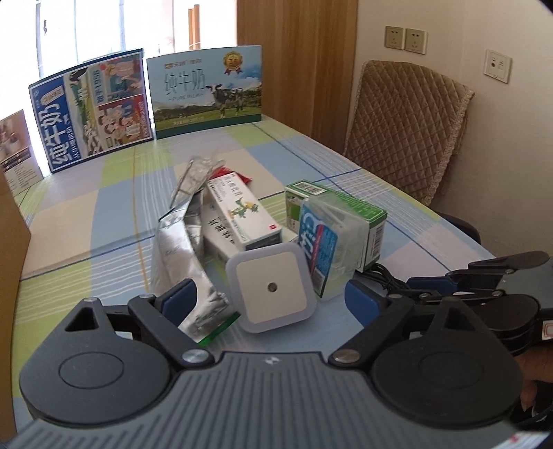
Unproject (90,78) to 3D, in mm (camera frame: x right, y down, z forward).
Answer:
(-379, -296, 381)

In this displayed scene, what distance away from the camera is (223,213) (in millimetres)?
252

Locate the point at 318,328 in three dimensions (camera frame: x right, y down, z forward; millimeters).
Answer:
(41, 94, 203)

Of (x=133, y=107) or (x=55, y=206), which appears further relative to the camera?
(x=133, y=107)

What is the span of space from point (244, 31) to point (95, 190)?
58.1 centimetres

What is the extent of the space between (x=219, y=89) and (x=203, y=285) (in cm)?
51.5

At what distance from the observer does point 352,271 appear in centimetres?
21.4

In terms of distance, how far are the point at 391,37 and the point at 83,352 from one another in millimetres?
1025

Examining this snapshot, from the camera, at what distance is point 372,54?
76.4 cm

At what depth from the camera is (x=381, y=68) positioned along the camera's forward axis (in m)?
0.715

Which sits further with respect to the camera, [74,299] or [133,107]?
[133,107]

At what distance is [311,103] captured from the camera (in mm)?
864

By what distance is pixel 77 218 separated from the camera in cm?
31.7

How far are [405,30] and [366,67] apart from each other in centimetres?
21.6

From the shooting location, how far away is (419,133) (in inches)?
26.49

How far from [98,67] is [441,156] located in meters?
0.905

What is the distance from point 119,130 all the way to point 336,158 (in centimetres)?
47.7

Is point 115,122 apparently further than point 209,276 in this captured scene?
Yes

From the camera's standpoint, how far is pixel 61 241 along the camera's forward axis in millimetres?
278

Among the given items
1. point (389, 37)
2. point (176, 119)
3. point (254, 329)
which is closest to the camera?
point (254, 329)

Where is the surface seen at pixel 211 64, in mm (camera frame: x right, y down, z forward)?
(-135, -351, 497)

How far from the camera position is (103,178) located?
0.413 metres

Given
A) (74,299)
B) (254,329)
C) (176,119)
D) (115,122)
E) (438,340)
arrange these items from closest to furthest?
(438,340) → (254,329) → (74,299) → (115,122) → (176,119)
